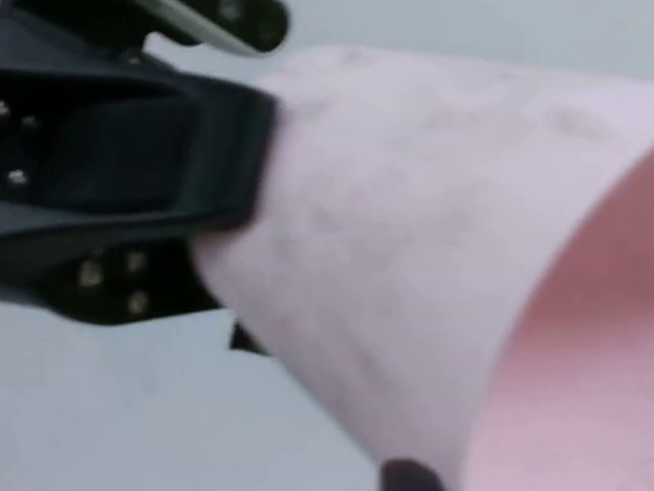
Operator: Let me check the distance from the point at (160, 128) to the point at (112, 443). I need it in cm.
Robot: 48.9 cm
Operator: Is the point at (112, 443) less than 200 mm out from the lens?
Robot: no
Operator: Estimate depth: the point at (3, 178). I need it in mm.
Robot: 190 mm
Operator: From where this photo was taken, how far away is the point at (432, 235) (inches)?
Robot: 5.5 in
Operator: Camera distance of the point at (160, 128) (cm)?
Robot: 17.0 cm
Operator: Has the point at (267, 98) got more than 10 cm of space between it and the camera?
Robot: yes
